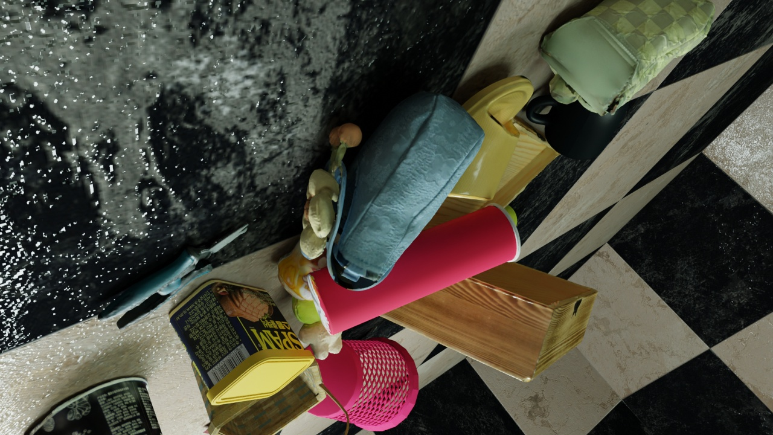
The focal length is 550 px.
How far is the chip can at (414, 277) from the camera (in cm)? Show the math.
Edge pixels: (315, 305), (517, 230)
Actual span parallel to the image plane: about 22.9 cm
Span in pixels = sqrt((517 - 315)^2 + (305 - 230)^2) = 215 px
Distance from the camera = focal length * actual span / span in pixels = 550 * 22.9 / 215 = 58.6 cm
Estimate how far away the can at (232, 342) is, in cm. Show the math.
Edge pixels: (197, 287), (274, 394)
Actual span parallel to the image plane: about 14.4 cm
Span in pixels = sqrt((274 - 197)^2 + (394 - 287)^2) = 132 px
Distance from the camera = focal length * actual span / span in pixels = 550 * 14.4 / 132 = 60.0 cm
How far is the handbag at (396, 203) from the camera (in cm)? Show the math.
Edge pixels: (457, 103), (327, 267)
Actual span parallel to the image plane: about 19.1 cm
Span in pixels = sqrt((457 - 327)^2 + (267 - 103)^2) = 209 px
Distance from the camera = focal length * actual span / span in pixels = 550 * 19.1 / 209 = 50.3 cm
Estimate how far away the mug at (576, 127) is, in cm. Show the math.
Edge pixels: (525, 108), (621, 125)
Actual span parallel to the image plane: about 12.7 cm
Span in pixels = sqrt((621 - 525)^2 + (125 - 108)^2) = 97 px
Distance from the camera = focal length * actual span / span in pixels = 550 * 12.7 / 97 = 72.0 cm
